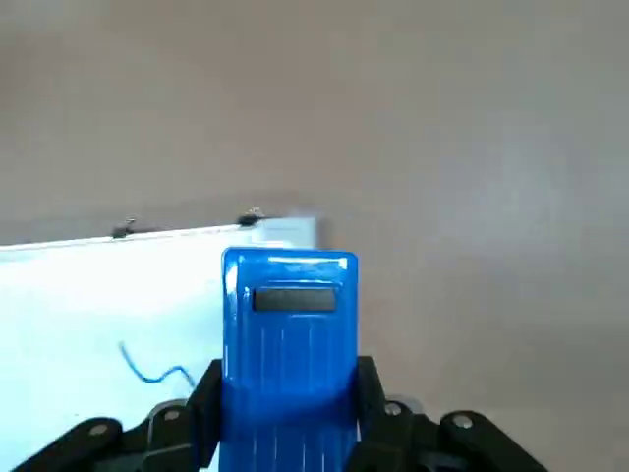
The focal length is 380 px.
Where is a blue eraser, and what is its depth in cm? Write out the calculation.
Pixel: (289, 299)
Edges: (223, 359), (357, 361)
Apparent size = √((357 − 223)² + (361 − 359)²) = 134 px
Actual size ≈ 4.8 cm
Distance from the camera = focal length × actual size / apparent size = 380 × 4.8 / 134 = 13.6 cm
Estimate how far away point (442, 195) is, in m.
0.309
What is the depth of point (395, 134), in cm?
31.8
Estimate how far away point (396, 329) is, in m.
0.308
